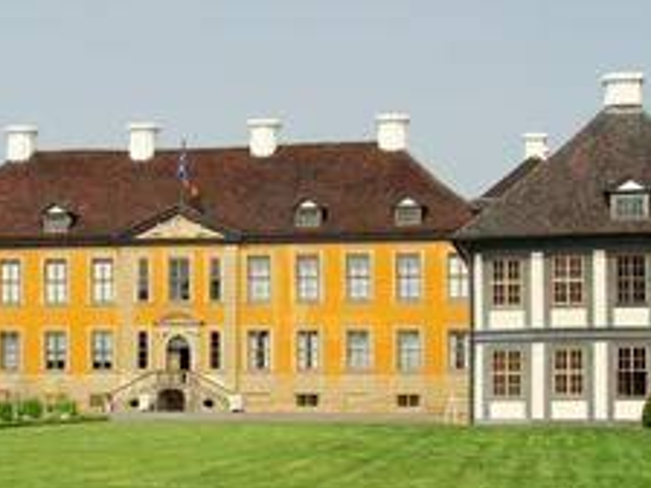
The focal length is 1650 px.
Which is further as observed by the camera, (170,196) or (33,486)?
(170,196)

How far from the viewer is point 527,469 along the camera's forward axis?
101 feet

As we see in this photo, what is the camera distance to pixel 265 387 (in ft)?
239

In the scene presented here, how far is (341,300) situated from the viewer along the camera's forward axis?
238 feet

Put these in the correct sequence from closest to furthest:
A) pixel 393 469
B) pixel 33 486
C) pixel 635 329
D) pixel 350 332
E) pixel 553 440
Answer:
pixel 33 486
pixel 393 469
pixel 553 440
pixel 635 329
pixel 350 332

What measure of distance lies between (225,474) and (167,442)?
11708 millimetres

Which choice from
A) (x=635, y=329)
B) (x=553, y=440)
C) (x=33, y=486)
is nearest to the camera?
(x=33, y=486)

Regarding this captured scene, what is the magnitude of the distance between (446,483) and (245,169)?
50.1 m

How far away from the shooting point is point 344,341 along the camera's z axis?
72562mm

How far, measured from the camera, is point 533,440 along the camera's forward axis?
43.2 metres

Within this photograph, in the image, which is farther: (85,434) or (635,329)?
(635,329)

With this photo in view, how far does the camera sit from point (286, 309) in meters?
72.9

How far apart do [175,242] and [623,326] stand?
24.6 m

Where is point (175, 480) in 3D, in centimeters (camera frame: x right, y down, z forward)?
(-239, 379, 2622)

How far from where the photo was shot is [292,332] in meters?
73.0

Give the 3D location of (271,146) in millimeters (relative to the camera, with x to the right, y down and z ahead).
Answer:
(-2502, -4499, 76640)

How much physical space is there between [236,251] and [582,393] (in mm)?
22204

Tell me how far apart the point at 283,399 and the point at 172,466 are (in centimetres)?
4237

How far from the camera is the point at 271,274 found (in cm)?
7300

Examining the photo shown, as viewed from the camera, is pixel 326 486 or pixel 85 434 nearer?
pixel 326 486

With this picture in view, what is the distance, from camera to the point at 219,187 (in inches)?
2974

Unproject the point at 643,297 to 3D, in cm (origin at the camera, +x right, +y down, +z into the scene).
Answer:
(1057, 181, 5586)

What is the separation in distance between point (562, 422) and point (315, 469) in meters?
26.2
